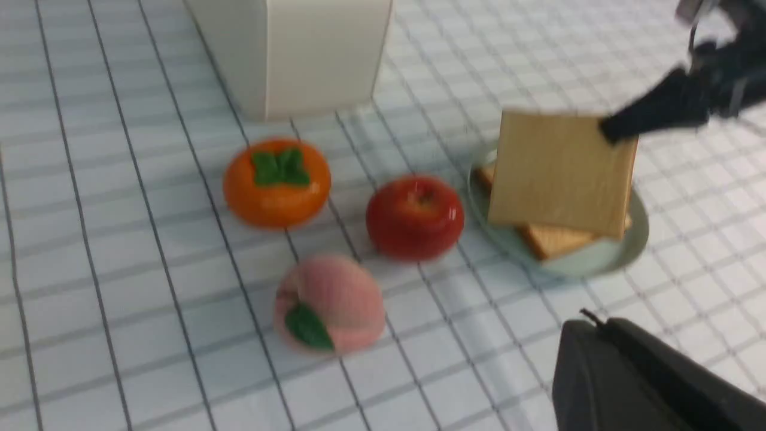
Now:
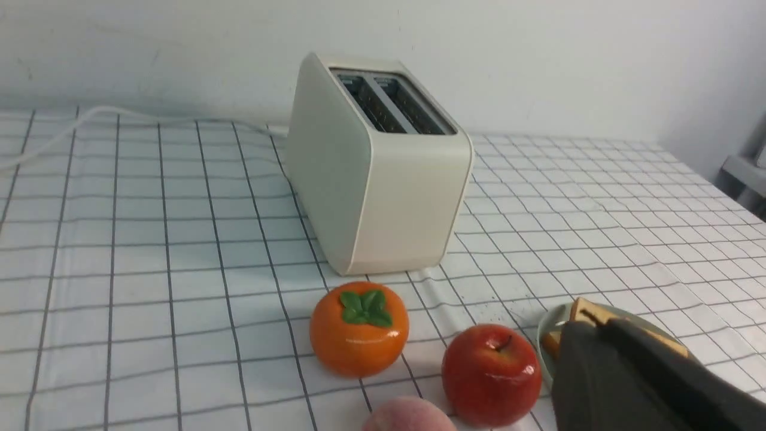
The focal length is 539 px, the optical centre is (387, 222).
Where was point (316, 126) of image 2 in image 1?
out of view
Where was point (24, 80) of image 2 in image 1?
out of view
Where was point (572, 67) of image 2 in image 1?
out of view
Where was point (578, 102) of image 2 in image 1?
out of view
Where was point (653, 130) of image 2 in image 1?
out of view
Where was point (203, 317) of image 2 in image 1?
[109, 182]
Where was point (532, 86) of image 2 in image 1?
out of view
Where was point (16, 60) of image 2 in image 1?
out of view
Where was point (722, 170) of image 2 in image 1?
out of view
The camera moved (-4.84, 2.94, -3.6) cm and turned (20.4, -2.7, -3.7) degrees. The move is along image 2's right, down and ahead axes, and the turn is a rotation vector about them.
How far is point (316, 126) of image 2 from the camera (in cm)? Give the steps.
In image 1: out of view, so can't triangulate
Depth by eye: about 55.9 cm
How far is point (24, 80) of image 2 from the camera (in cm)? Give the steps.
In image 1: out of view, so can't triangulate
Depth by eye: about 66.8 cm
